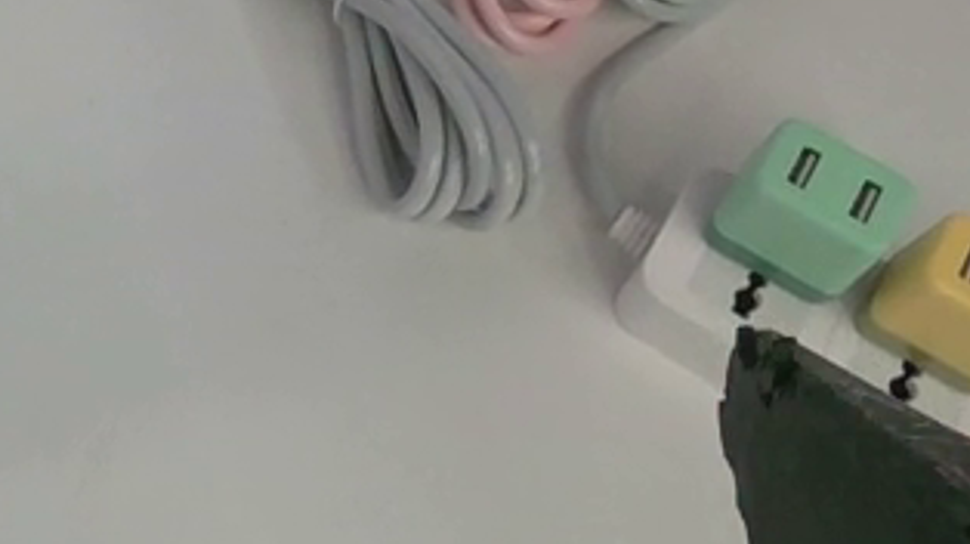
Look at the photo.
If this image were projected onto a see-through screen, is the green plug on the right or left for viewers behind the screen?
Options: left | right
left
Scanning the photo from its right edge to its left, does the centre come after or before the green plug?
Options: before | after
after
